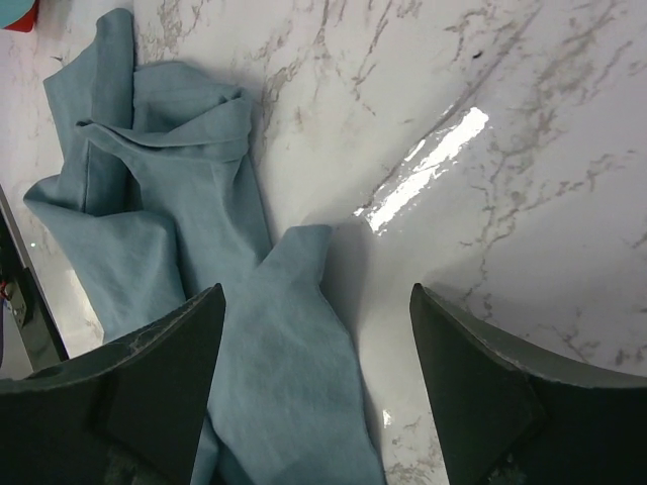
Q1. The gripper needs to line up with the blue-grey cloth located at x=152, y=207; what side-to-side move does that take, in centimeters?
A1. Centering the tool tip on the blue-grey cloth located at x=152, y=207 calls for a sideways translation of 10.9 centimeters to the left.

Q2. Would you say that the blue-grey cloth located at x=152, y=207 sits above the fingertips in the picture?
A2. Yes.

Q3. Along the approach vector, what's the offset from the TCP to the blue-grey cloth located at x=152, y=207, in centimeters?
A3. To be level with the blue-grey cloth located at x=152, y=207, the gripper must still advance 10.6 centimeters.

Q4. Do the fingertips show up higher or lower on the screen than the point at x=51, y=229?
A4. The fingertips are lower in the shot.

